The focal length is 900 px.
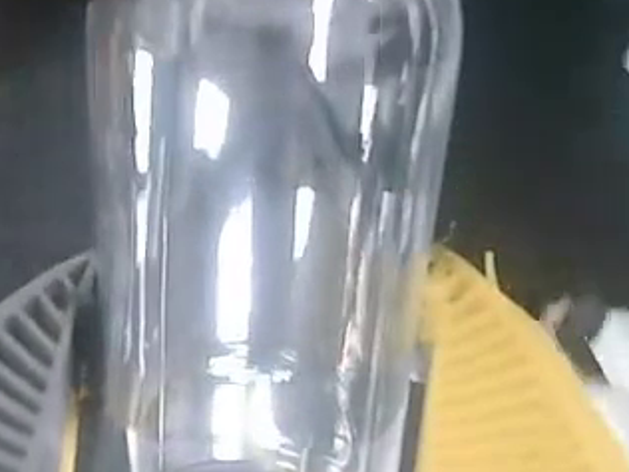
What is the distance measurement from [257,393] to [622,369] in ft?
0.28

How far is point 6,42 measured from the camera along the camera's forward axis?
0.16 metres

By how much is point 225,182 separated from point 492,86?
2.59 inches

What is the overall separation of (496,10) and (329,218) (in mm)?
60

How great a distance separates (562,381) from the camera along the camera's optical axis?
13.2cm

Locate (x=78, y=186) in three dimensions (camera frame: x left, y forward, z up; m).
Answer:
(0.047, 0.177, 0.010)

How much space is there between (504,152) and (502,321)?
0.136 ft

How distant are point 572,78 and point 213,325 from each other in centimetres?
8.2

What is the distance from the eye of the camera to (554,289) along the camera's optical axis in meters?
0.19

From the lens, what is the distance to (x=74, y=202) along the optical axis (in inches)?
7.02

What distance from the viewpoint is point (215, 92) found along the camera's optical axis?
11.9cm

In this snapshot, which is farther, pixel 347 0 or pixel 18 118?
pixel 18 118

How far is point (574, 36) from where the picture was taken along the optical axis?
0.536 feet

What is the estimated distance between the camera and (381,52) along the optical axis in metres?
0.12

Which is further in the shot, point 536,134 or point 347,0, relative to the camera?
point 536,134

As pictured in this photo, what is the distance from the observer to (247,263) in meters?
0.13

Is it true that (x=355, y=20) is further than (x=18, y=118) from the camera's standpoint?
No

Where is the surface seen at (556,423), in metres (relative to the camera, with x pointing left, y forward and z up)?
(-0.031, 0.124, -0.024)

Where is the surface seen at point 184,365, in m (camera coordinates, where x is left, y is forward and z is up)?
(0.019, 0.131, -0.019)

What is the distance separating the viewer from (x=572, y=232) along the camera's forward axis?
0.18m

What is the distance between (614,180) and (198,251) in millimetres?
87
